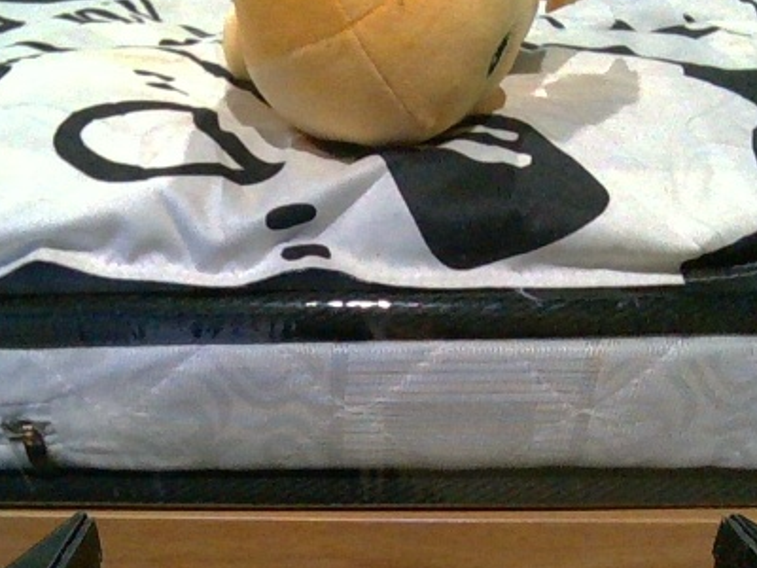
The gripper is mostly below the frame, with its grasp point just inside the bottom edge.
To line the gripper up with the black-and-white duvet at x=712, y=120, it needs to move 13 centimeters right.
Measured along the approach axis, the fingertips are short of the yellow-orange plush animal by 17 centimeters.
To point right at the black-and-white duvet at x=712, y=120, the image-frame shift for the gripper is up.
